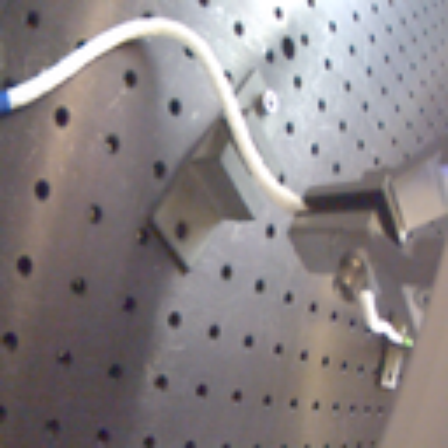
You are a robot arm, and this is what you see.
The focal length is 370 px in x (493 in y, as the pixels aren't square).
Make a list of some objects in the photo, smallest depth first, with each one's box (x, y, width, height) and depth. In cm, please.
1. white cable: [4, 18, 300, 196], 13.3 cm
2. metal angle bracket: [154, 74, 126, 196], 17.5 cm
3. silver screw: [262, 91, 18, 25], 20.2 cm

